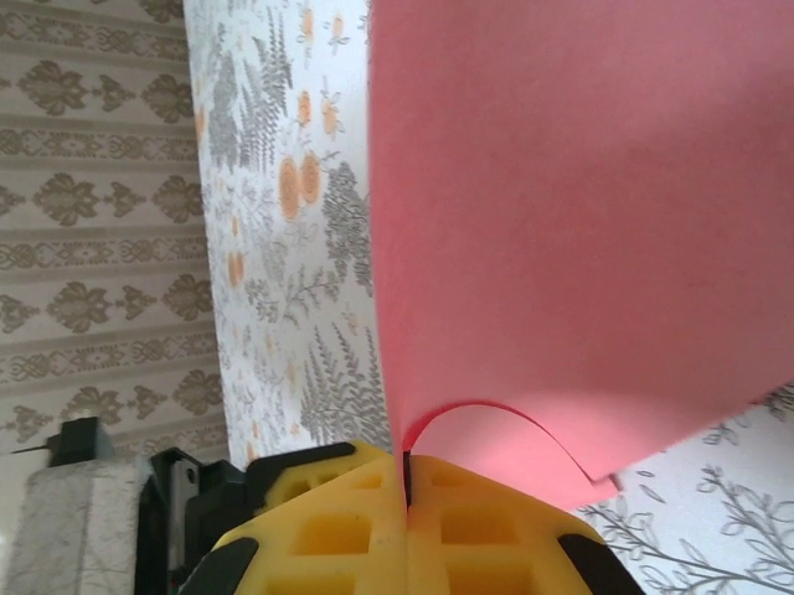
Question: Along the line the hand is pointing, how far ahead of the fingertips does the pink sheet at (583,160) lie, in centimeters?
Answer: About 4.2 centimeters along the axis.

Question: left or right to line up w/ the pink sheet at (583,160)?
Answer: It's right for the pink sheet at (583,160).

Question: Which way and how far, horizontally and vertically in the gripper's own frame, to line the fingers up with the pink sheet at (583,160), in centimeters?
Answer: Move 4.0 centimeters right and 5.4 centimeters up.

